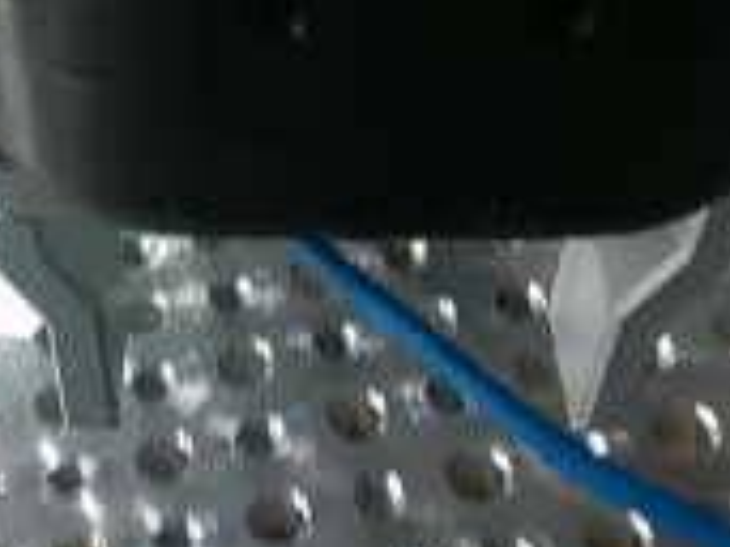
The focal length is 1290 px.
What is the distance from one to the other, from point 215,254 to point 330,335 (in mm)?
26

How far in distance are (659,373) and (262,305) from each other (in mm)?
60

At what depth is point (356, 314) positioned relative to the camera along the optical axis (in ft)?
0.656

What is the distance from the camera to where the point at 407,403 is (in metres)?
0.189

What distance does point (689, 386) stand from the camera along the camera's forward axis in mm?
186

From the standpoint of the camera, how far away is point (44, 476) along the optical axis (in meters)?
0.186

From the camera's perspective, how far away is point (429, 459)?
18.2cm

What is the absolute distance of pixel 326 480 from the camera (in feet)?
0.594

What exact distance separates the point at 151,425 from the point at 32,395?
21mm

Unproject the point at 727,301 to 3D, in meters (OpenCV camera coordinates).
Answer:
(0.053, 0.004, 0.195)

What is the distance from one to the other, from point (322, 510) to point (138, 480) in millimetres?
27

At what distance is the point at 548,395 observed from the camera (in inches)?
7.36

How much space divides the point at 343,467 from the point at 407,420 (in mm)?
12

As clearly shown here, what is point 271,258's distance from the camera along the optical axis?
8.22 inches

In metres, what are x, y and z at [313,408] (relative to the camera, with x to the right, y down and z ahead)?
(-0.007, 0.020, 0.189)

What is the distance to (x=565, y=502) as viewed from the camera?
0.176 m

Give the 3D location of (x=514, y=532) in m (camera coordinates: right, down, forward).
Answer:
(0.020, 0.035, 0.174)
